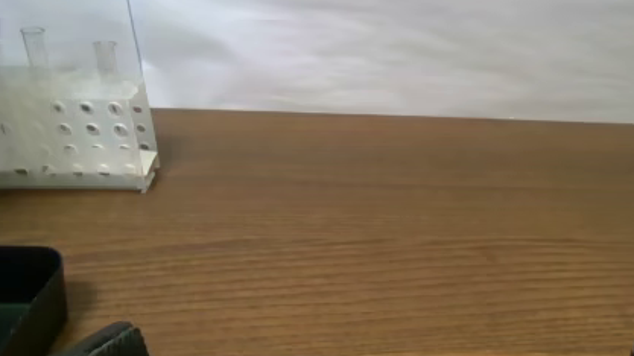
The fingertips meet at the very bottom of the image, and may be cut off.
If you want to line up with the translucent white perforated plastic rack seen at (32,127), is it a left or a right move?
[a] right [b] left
[b] left
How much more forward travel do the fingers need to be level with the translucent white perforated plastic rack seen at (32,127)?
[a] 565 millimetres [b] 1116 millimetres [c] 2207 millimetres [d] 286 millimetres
[d] 286 millimetres
